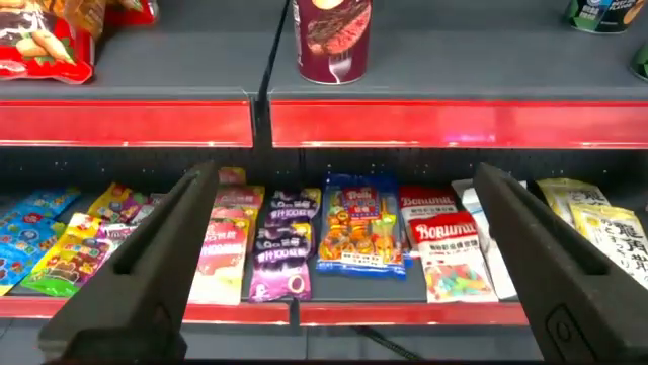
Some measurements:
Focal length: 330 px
The camera depth at the surface at (x=314, y=236) is 635 mm.
Seen from the camera, the surface at (x=493, y=126) lies at a depth of 275 mm.
The image puts the surface at (x=84, y=233) at a depth of 664 mm.
Of the two, the surface at (x=620, y=219) and the surface at (x=112, y=89), the farther is the surface at (x=620, y=219).
The z-distance from the camera to the surface at (x=598, y=58) is 322 mm.
The surface at (x=584, y=38) is at a depth of 355 mm.
